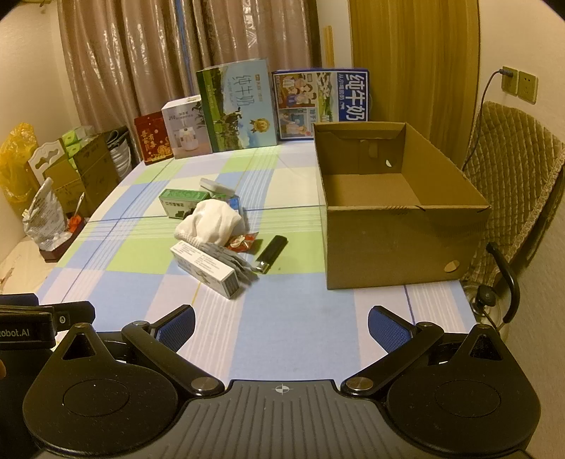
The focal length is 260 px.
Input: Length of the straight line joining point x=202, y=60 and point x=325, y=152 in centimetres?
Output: approx. 130.8 cm
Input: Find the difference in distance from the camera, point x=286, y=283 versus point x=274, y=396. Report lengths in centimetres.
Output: approx. 31.7 cm
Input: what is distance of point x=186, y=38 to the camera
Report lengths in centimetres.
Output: approx. 114.6 cm
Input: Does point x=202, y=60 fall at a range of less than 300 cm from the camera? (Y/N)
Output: Y
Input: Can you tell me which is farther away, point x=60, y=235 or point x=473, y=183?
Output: point x=60, y=235
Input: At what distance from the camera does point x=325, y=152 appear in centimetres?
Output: approx. 55.1 cm
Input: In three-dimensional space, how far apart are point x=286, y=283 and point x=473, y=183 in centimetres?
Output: approx. 80.1 cm
